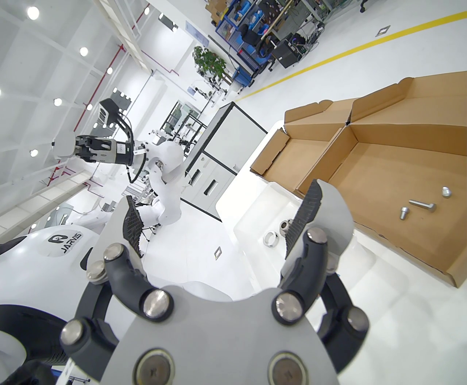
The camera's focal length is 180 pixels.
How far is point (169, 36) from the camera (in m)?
4.832
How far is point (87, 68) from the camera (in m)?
4.023
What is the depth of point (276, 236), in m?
0.508
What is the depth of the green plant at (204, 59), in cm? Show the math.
True size ≈ 99.0 cm
Opposite edges: (193, 53), (224, 71)
Size in pixels = √((224 − 193)² + (71 − 53)²) = 36 px
Depth = focal length × true size / size in pixels = 180 × 99.0 / 36 = 495.0 cm
